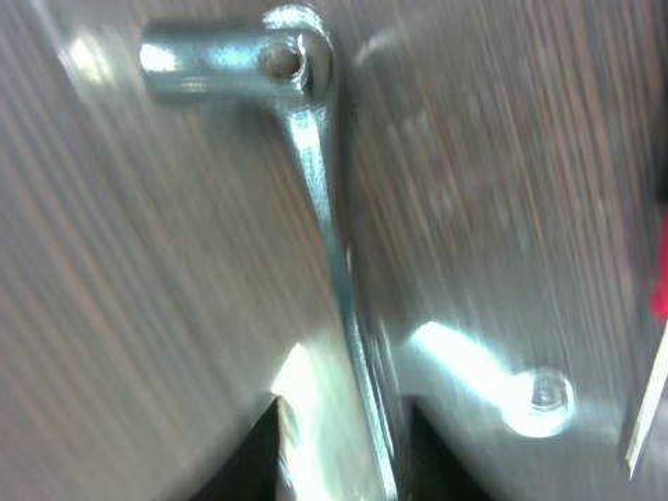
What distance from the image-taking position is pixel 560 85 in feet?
0.284

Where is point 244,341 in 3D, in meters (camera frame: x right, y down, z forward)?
(-0.024, 0.024, 0.122)

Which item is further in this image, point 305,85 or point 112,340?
point 112,340

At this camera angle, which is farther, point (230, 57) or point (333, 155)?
point (333, 155)

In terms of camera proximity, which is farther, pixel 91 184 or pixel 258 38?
pixel 91 184

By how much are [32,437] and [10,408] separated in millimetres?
13

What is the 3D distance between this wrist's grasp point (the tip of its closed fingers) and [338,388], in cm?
2.7

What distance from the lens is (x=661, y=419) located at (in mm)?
109

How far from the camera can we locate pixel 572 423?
0.114 metres

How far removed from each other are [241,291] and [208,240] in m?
0.016

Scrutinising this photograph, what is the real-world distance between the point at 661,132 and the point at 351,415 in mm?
99

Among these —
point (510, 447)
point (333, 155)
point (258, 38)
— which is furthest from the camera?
point (510, 447)

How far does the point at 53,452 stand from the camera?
0.497 ft

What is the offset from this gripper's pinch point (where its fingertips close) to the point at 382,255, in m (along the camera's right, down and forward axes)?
(0.009, -0.033, 0.011)

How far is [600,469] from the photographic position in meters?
0.118

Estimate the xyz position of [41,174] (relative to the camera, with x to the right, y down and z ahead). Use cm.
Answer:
(-7.3, -1.9, 11.3)

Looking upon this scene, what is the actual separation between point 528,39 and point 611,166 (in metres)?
0.031

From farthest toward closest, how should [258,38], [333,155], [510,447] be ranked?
[510,447]
[333,155]
[258,38]

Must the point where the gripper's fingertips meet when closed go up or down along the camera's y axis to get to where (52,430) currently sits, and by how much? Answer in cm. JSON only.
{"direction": "down", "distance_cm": 2.4}

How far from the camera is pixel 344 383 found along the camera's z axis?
0.121 metres

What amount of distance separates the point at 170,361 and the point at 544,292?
0.100 metres

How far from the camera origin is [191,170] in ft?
0.348

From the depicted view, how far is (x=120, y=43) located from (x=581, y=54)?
95 millimetres

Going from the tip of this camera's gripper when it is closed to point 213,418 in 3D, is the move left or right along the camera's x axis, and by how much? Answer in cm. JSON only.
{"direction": "left", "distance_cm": 3.7}

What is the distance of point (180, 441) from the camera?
0.459ft

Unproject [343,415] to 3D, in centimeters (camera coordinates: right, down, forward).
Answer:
(0.3, 4.6, 12.5)

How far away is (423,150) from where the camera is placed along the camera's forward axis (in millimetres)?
96
